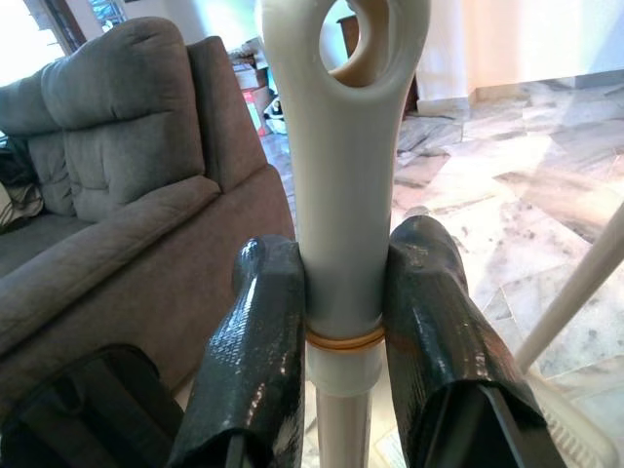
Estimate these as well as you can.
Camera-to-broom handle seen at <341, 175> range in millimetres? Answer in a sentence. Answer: The z-distance from the camera to the broom handle seen at <341, 175> is 72 millimeters.
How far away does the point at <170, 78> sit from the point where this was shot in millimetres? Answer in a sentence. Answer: From where the picture was taken, the point at <170, 78> is about 926 millimeters away.
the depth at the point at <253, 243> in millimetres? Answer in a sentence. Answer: Along the camera's viewing axis, the point at <253, 243> is 97 millimeters out.
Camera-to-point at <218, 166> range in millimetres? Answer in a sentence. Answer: The z-distance from the camera to the point at <218, 166> is 1047 millimeters.
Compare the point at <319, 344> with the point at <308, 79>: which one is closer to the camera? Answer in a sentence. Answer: Of the two, the point at <319, 344> and the point at <308, 79>, the one nearest the camera is the point at <308, 79>.
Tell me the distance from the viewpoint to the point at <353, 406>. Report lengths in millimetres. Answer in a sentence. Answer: In this image, the depth of the point at <353, 406> is roughly 115 millimeters.
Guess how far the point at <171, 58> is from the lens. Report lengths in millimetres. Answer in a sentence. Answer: The estimated depth of the point at <171, 58> from the camera is 926 millimeters.
